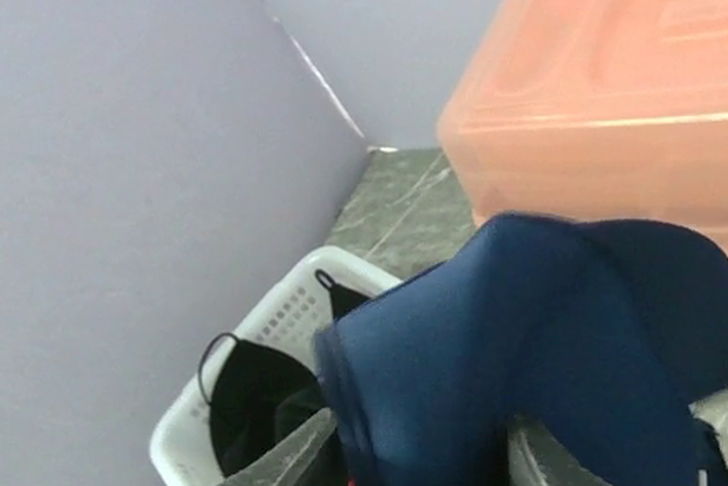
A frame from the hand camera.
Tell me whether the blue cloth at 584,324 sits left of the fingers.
no
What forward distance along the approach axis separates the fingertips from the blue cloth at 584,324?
17 millimetres
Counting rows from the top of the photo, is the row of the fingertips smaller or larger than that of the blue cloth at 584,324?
larger
